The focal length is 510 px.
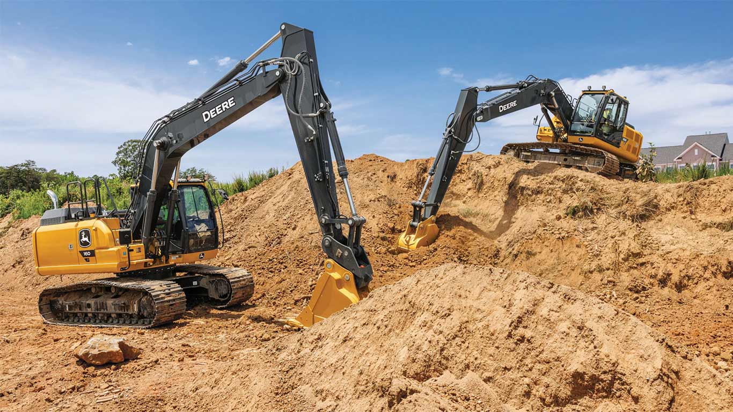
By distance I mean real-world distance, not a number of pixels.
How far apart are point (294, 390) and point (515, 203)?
33.3 feet

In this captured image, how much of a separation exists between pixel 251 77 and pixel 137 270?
4.13m

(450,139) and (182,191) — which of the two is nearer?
(182,191)

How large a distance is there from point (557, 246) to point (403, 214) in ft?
14.3

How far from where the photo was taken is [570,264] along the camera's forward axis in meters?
10.9

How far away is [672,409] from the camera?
383 cm

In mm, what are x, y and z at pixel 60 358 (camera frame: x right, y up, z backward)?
(-4110, -2042, -6789)

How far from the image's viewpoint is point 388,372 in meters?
4.24

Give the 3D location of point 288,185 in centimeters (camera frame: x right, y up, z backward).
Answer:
(-263, 68, -1706)

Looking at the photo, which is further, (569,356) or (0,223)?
(0,223)

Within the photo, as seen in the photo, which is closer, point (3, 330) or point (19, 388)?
point (19, 388)

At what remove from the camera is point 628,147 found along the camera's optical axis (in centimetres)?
1571

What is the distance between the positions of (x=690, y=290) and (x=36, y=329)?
466 inches

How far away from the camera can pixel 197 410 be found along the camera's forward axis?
499 cm

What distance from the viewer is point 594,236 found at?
36.2 ft

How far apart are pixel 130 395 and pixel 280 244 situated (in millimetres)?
8439

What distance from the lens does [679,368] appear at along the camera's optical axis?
413 centimetres

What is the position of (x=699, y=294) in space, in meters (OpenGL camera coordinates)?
(6.03, -1.60, -9.14)

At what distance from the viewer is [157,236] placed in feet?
30.2

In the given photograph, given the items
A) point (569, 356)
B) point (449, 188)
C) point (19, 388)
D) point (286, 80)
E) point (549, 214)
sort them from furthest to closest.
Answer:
point (449, 188)
point (549, 214)
point (286, 80)
point (19, 388)
point (569, 356)

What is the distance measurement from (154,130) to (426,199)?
26.1ft

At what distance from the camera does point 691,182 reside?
1137 centimetres

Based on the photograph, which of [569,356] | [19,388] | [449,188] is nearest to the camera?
[569,356]
